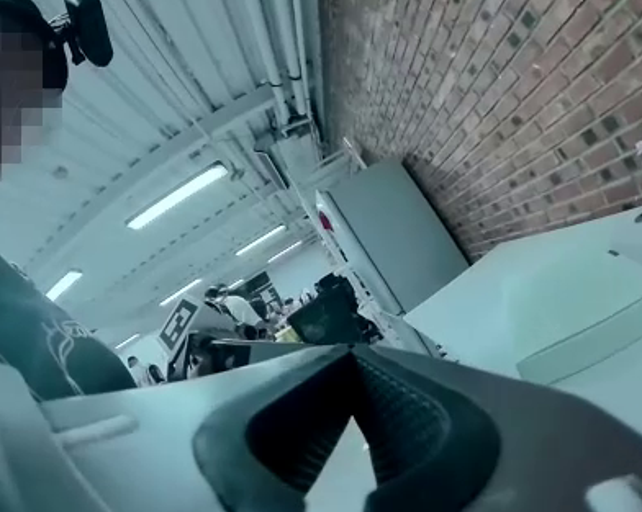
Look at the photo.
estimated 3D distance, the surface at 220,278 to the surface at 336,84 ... 3.70 meters
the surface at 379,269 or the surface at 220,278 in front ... The surface at 379,269
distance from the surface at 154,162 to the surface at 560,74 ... 2.83 meters
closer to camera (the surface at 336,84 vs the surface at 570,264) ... The surface at 570,264
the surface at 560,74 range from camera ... 0.37 meters
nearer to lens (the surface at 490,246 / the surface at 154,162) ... The surface at 490,246
